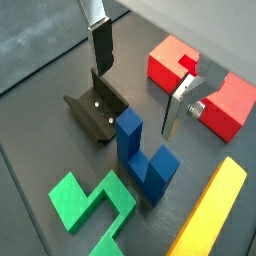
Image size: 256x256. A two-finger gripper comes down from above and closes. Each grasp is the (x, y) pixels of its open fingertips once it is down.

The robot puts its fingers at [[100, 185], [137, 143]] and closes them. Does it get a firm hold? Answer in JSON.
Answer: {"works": false, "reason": "finger_hits_object"}

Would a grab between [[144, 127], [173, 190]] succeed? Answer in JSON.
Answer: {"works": true}

